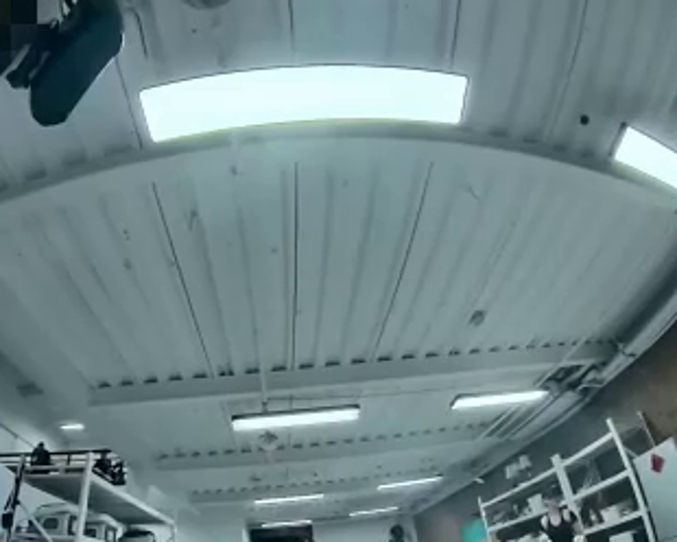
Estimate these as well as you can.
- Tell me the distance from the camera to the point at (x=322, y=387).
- around 281 cm
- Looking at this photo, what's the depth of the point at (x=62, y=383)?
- around 198 cm
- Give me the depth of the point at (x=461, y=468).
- around 483 cm
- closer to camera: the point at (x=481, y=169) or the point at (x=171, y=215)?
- the point at (x=171, y=215)
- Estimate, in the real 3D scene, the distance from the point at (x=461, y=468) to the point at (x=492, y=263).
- around 397 cm
